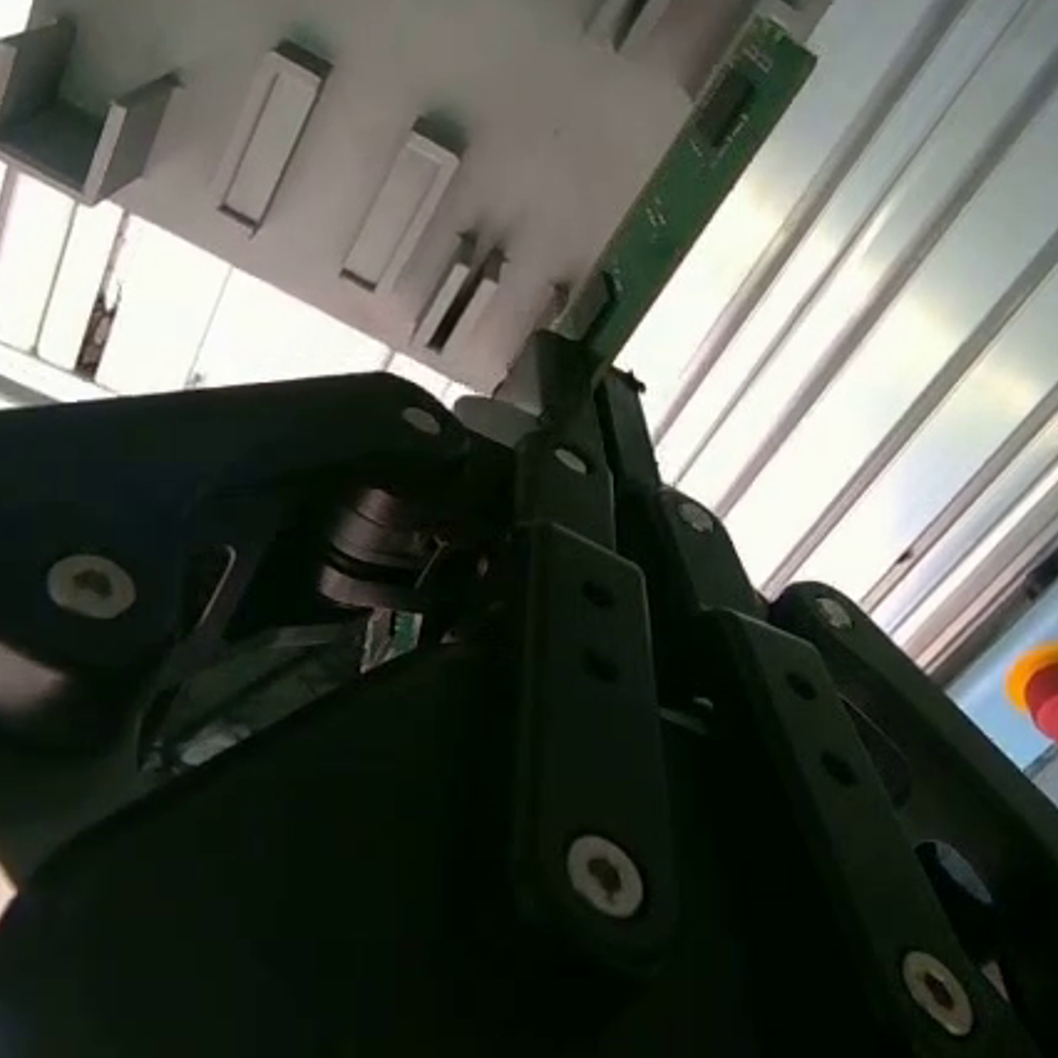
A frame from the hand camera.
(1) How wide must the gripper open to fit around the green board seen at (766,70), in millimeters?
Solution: 12 millimeters
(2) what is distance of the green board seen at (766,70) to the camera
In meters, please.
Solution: 0.151 meters
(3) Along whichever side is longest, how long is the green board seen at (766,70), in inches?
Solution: 2.2 inches
